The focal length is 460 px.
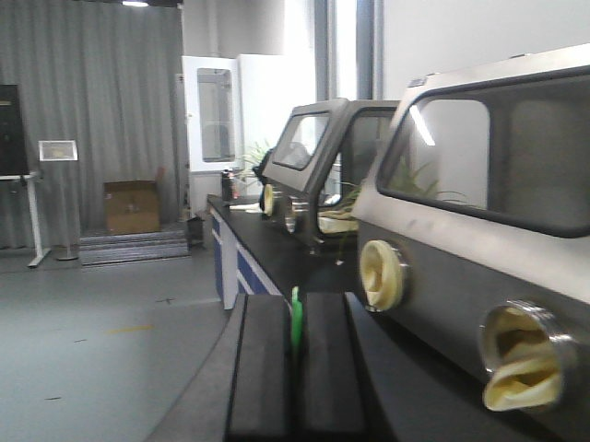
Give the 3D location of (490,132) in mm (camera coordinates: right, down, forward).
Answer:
(376, -144, 877)

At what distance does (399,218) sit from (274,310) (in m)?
0.857

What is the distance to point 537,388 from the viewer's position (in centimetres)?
58.6

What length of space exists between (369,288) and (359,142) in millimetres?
752

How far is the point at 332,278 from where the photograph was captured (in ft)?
4.416

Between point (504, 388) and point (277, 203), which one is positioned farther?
point (277, 203)

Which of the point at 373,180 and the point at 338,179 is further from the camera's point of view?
the point at 338,179

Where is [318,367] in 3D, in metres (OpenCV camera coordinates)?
(0.005, 0.033, 0.094)

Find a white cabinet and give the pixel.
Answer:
[217, 110]

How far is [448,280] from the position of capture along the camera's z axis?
0.798 m

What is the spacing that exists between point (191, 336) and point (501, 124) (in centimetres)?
220.5

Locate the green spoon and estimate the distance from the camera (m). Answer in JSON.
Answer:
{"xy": [295, 324], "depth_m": 0.106}

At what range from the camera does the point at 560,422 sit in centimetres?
60.6

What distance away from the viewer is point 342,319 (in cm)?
10.9

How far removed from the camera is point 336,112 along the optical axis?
1604 millimetres

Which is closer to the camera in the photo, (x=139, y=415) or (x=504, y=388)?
(x=504, y=388)

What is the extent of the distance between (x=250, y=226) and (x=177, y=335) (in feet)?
3.096

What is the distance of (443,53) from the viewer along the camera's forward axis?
216.2 cm

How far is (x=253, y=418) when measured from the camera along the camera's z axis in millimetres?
78
